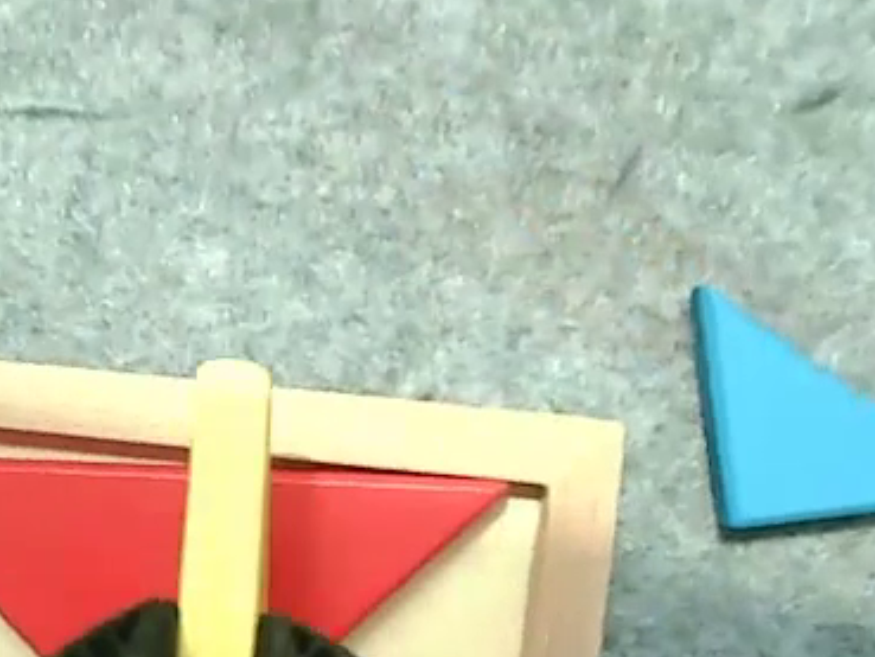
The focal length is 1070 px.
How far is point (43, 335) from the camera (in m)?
0.168
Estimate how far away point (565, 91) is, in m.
0.158
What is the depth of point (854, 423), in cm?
14.6
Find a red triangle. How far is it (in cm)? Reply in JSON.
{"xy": [60, 541], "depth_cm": 16.0}
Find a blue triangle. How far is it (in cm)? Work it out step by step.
Position in the image: (805, 449)
Edges: (745, 530), (847, 385)
Size in the image = sqrt((847 - 745)**2 + (530 - 385)**2) = 177 px
Real size ~ 2.4 cm
Depth = focal length * real size / size in the image = 1070 * 2.4 / 177 = 14.5 cm
